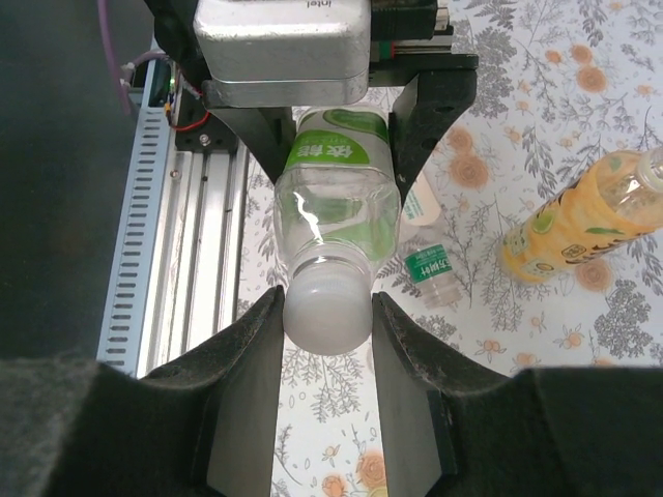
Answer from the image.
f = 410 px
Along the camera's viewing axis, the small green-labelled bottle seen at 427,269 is 39.0 cm out.
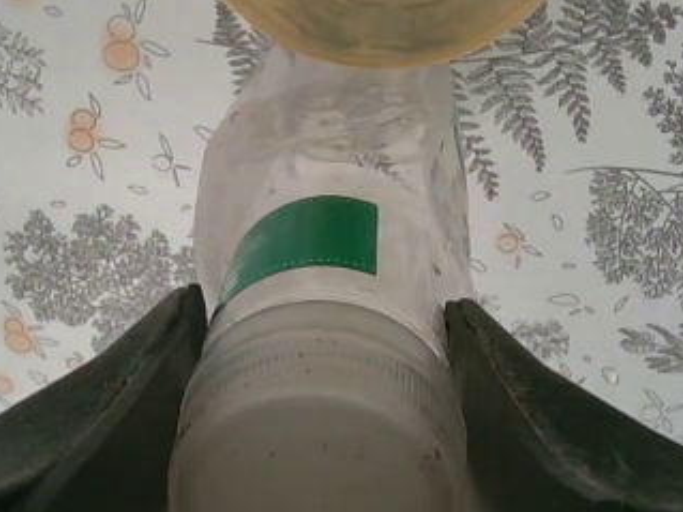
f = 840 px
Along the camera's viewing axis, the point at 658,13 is 27.4 cm out.
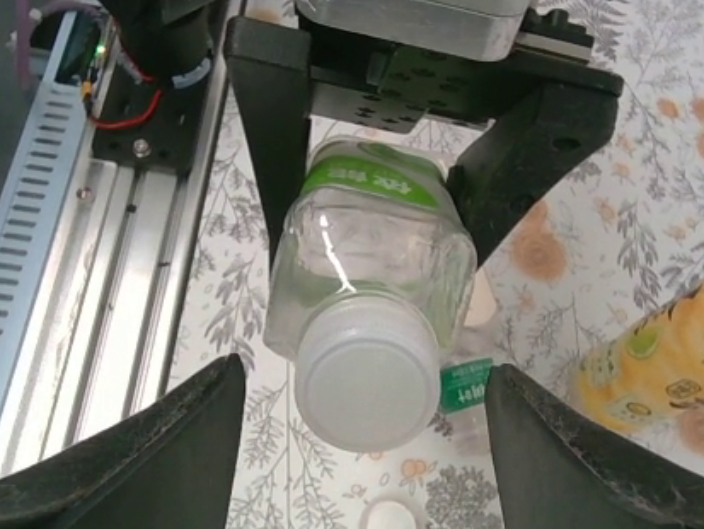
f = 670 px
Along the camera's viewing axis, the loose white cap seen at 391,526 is 41.3 cm out.
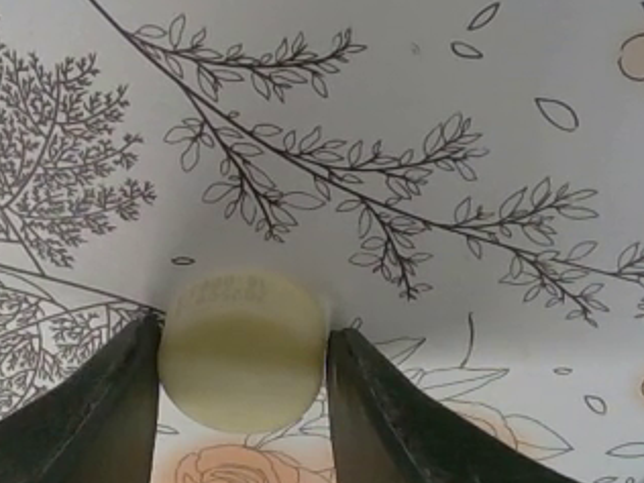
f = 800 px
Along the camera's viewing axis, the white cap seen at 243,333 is 13.8 cm out.
